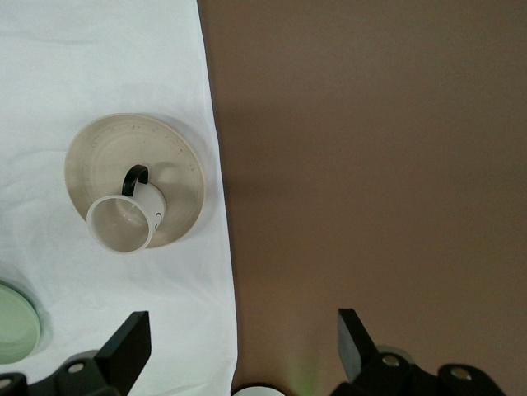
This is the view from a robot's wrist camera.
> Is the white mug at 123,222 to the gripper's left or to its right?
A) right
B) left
B)
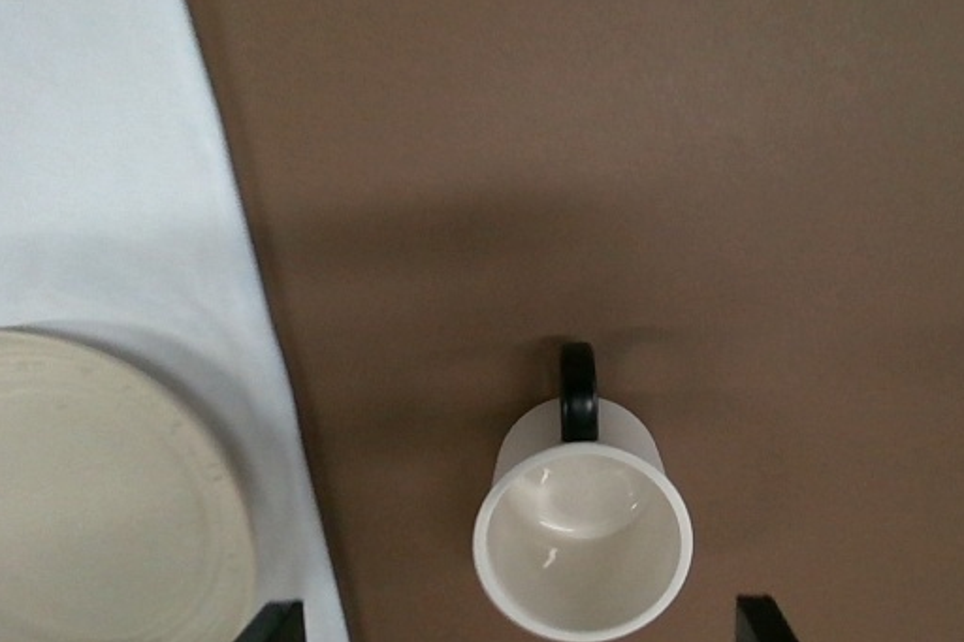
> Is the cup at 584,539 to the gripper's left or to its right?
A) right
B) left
A)
